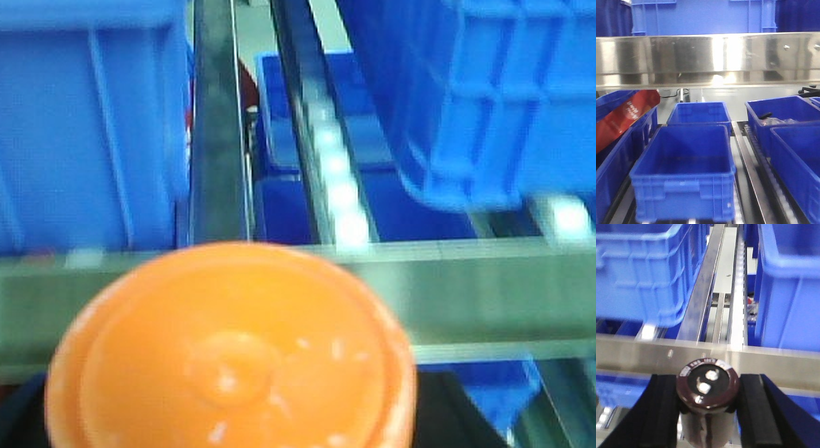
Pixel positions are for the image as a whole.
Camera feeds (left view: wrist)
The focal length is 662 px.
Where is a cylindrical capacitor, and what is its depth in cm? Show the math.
Pixel: (231, 398)
Edge pixels: (44, 411), (414, 411)
Apparent span = 414 - 44 = 370 px
True span ≈ 4.8 cm
Depth = focal length × true span / apparent span = 662 × 4.8 / 370 = 8.6 cm
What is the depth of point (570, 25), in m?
0.35
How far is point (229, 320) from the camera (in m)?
0.09
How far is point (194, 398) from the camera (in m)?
0.08
